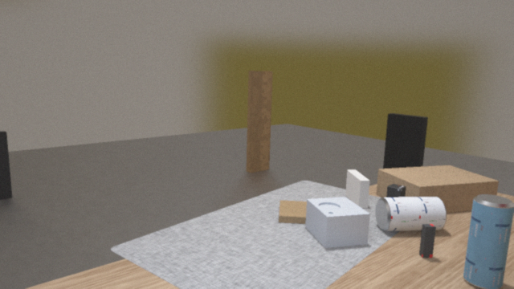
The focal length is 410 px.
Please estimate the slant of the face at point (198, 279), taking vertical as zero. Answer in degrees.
90 degrees
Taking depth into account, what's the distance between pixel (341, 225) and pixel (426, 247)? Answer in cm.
15 centimeters
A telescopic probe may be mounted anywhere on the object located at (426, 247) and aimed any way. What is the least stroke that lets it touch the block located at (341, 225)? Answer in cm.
9 centimeters
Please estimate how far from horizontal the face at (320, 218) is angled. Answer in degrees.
90 degrees
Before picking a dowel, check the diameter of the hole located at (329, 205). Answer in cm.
4 centimeters
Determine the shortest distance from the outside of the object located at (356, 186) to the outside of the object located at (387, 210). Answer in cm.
9 centimeters
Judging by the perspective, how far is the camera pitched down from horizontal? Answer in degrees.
11 degrees
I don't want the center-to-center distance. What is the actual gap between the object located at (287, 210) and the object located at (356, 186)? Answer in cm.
12 centimeters
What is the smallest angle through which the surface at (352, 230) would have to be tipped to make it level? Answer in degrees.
90 degrees
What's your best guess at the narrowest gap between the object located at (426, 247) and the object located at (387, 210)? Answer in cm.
8 centimeters
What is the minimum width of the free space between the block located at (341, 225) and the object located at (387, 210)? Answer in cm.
6 centimeters
